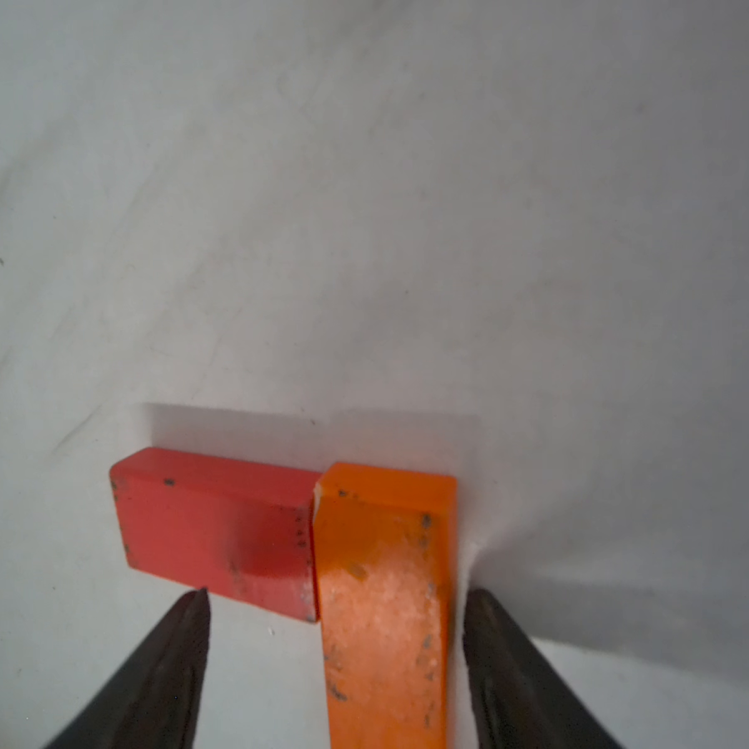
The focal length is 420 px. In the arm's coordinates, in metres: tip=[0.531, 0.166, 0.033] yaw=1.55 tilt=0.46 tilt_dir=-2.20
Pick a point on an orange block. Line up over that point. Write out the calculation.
Orange block: at (383, 528)
Where the gripper would land: (340, 614)
Error right in the picture ≈ 0.010 m
Error up in the picture ≈ 0.025 m
Picture right, in the arm's axes = (cos(yaw), sin(yaw)) = (cos(1.55), sin(1.55)) = (0.021, 1.000)
Picture up, in the arm's axes = (-sin(yaw), cos(yaw)) = (-1.000, 0.021)
Move = error right * picture right + error up * picture up = 0.010 * (0.021, 1.000) + 0.025 * (-1.000, 0.021) = (-0.025, 0.011) m
Goal = tip + move = (0.531, 0.166) + (-0.025, 0.011) = (0.506, 0.177) m
Length of the move = sqrt((-0.025)^2 + 0.011^2) = 0.027 m
Lined up to begin with (within 0.02 m)? 0.027 >= 0.02, so no
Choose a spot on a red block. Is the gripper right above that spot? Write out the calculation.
Red block: at (213, 516)
Where the gripper would land: (340, 614)
Error right in the picture ≈ -0.031 m
Error up in the picture ≈ 0.017 m
Picture right, in the arm's axes = (cos(yaw), sin(yaw)) = (cos(1.55), sin(1.55)) = (0.021, 1.000)
Picture up, in the arm's axes = (-sin(yaw), cos(yaw)) = (-1.000, 0.021)
Move = error right * picture right + error up * picture up = -0.031 * (0.021, 1.000) + 0.017 * (-1.000, 0.021) = (-0.018, -0.031) m
Goal = tip + move = (0.531, 0.166) + (-0.018, -0.031) = (0.513, 0.135) m
Length of the move = sqrt((-0.018)^2 + (-0.031)^2) = 0.036 m
Lined up (within 0.02 m)? 0.036 >= 0.02, so no
